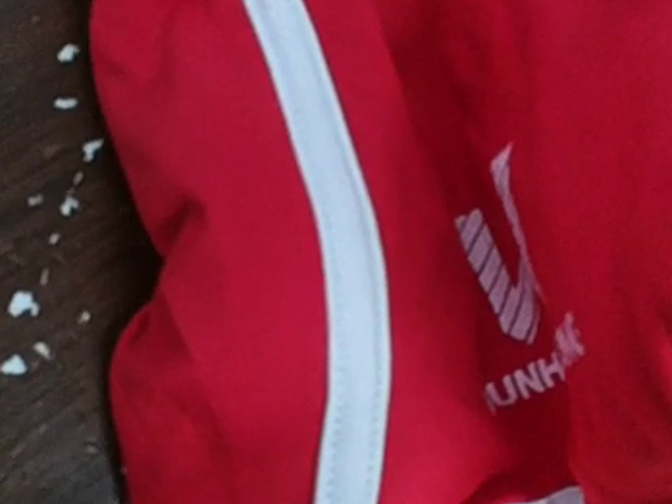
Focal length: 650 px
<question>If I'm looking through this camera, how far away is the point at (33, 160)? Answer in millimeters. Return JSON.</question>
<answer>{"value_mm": 98}</answer>
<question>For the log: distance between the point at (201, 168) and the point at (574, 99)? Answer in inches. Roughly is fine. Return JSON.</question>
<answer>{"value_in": 2}</answer>
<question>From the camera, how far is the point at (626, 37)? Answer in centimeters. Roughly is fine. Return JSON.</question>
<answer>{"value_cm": 9}</answer>
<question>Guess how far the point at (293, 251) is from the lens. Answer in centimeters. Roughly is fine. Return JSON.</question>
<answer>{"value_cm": 9}</answer>
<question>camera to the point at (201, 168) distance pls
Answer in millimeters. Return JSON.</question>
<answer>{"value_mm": 91}</answer>
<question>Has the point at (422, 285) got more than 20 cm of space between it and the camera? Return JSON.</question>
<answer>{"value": false}</answer>
